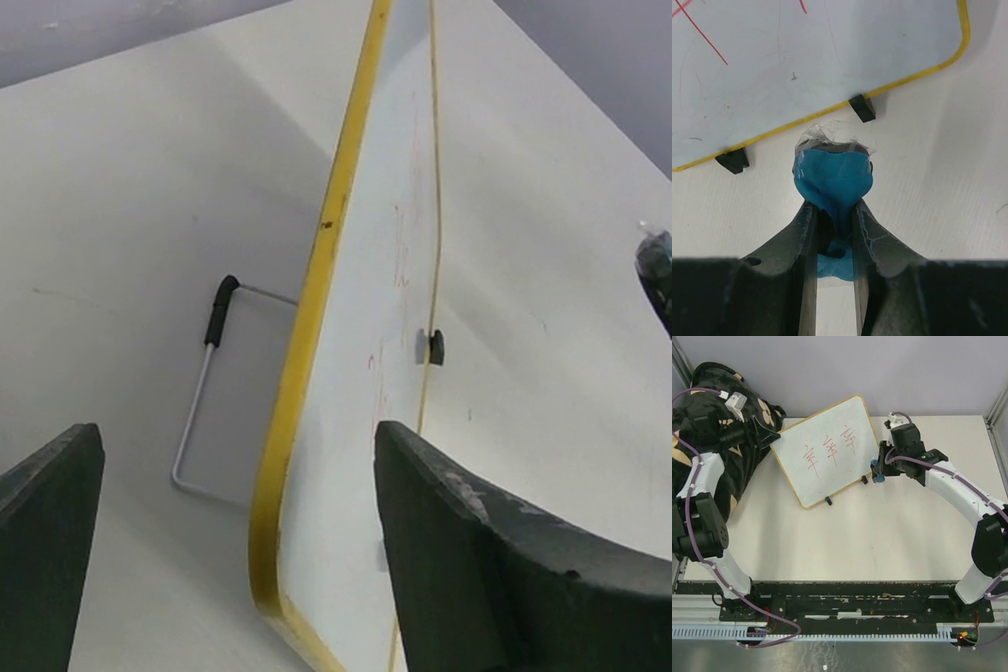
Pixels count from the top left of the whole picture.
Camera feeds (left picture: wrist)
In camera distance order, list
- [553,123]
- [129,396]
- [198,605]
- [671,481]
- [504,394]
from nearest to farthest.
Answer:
1. [198,605]
2. [129,396]
3. [504,394]
4. [671,481]
5. [553,123]

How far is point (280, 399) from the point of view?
5.86 inches

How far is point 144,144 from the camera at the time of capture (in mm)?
480

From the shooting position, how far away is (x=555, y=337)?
0.597 meters

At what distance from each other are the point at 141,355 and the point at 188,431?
2.20 inches

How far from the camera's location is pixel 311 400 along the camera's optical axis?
0.516 feet

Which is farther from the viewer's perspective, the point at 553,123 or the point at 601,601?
the point at 553,123

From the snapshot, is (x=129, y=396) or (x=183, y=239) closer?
(x=129, y=396)

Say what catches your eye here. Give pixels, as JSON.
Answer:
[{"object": "wire stand", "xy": [221, 313]}]

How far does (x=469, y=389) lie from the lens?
51.9 centimetres

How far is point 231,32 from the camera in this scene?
0.586 m

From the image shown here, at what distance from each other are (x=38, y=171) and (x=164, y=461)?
0.710 ft

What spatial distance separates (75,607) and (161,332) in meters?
0.309

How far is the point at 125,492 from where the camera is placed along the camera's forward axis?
0.357 metres

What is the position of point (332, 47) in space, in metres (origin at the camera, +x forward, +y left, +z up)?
(0.646, 0.005, 0.277)

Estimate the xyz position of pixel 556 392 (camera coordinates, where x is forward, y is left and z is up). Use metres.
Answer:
(0.563, -0.175, -0.046)

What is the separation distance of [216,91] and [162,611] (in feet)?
1.331

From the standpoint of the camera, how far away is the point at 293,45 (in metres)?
0.618
